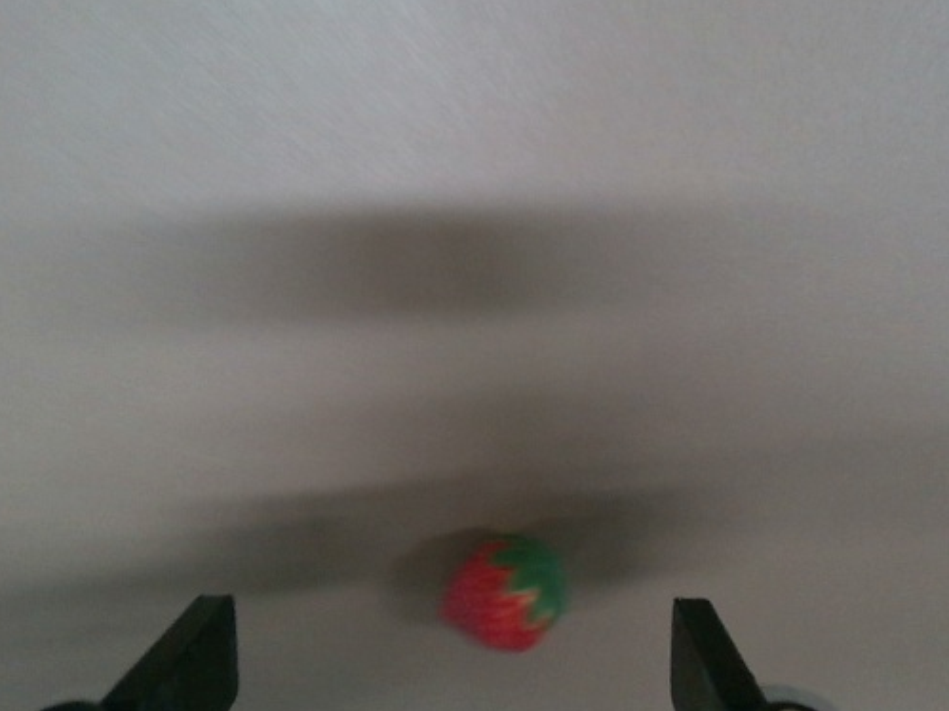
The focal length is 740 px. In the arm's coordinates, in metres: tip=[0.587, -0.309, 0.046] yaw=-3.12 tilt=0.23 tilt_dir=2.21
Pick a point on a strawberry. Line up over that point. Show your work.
Strawberry: pixel (503, 601)
Where the gripper would land: (441, 499)
Gap right in the image ≈ 0.015 m
Gap up in the image ≈ -0.019 m
Image right, in the arm's axes = (cos(yaw), sin(yaw)) = (cos(-3.12), sin(-3.12)) = (-1.000, -0.022)
Image up, in the arm's axes = (-sin(yaw), cos(yaw)) = (0.022, -1.000)
Move = gap right × image right + gap up × image up = 0.015 × (-1.000, -0.022) + (-0.019) × (0.022, -1.000) = (-0.015, 0.019) m
Goal = tip + move = (0.587, -0.309) + (-0.015, 0.019) = (0.572, -0.290) m
Length of the move = √((-0.015)² + 0.019²) = 0.024 m
Lined up before the move (within 0.02 m)? 0.024 ≥ 0.02, so no
